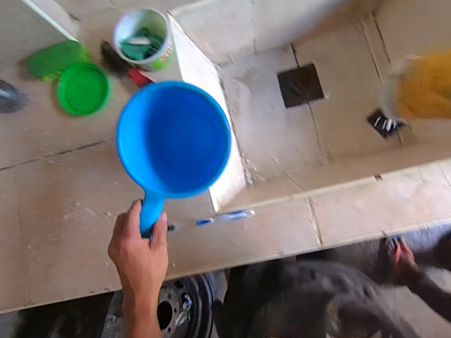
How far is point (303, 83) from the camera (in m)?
0.60
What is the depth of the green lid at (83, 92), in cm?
47.9
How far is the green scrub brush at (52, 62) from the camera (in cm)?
48.2
